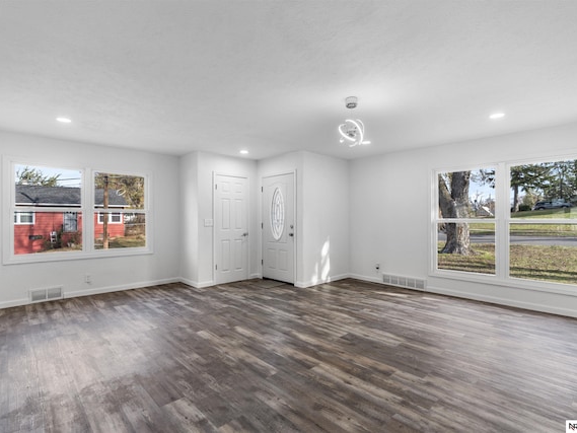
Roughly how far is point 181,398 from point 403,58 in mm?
3077

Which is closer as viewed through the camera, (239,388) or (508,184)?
(239,388)

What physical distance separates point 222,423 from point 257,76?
8.83ft

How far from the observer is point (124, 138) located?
4849 millimetres

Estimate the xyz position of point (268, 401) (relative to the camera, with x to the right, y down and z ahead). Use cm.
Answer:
(-15, 132, 220)

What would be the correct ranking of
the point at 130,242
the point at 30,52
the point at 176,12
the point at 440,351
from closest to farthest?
the point at 176,12
the point at 30,52
the point at 440,351
the point at 130,242

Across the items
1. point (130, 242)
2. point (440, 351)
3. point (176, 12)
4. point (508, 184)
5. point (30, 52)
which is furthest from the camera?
point (130, 242)

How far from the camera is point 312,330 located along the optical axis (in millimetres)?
3559

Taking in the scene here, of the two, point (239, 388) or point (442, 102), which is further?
point (442, 102)

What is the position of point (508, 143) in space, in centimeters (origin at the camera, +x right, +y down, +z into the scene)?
(329, -109, 458)

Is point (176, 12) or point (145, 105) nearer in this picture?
point (176, 12)

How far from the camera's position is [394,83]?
287cm

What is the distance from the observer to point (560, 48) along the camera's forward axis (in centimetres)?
227

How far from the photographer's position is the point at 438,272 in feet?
17.3

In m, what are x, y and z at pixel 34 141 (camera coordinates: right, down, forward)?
(-3.87, -1.14, 4.70)

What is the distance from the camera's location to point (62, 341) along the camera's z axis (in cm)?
329

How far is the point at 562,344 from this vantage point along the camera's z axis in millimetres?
3125

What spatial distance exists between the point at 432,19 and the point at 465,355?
2832mm

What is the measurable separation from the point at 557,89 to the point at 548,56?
874 millimetres

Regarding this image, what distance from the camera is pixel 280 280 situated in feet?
20.4

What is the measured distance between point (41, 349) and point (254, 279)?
379cm

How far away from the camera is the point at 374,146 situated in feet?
17.7

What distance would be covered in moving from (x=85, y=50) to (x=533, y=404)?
4128 millimetres
